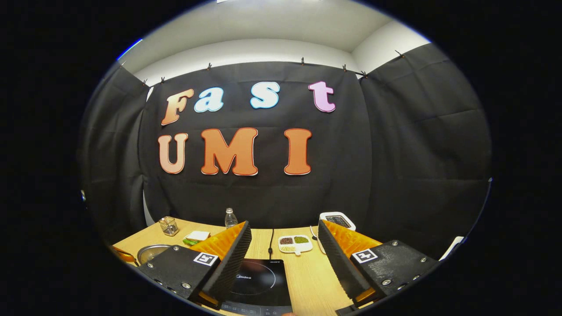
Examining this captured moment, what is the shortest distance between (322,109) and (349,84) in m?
0.35

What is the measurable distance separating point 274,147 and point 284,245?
567mm

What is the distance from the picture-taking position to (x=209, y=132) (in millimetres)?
753

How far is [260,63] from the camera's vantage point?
726 millimetres

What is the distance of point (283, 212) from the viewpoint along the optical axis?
2.595 ft

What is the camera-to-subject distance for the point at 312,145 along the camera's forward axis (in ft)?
2.50

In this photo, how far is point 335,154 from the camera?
2.510 ft

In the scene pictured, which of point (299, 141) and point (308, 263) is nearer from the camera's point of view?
point (308, 263)

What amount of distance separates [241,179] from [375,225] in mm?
902

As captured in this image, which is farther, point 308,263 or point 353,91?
point 353,91

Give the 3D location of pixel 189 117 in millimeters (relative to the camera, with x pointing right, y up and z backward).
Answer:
(-582, 401, -746)

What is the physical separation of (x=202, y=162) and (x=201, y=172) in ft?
0.23

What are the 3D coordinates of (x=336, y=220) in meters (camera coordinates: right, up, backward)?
(0.241, -0.234, -0.544)

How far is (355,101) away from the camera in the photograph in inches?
29.21

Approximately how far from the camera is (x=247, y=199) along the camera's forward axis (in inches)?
31.00

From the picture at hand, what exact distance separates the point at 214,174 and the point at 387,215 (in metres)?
1.07

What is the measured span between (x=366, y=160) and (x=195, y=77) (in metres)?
1.38

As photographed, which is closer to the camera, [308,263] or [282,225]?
[308,263]

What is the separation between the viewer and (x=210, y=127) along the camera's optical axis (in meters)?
0.76

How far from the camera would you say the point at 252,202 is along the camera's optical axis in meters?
0.79

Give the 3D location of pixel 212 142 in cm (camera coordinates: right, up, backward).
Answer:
(-38.5, 19.2, -75.8)
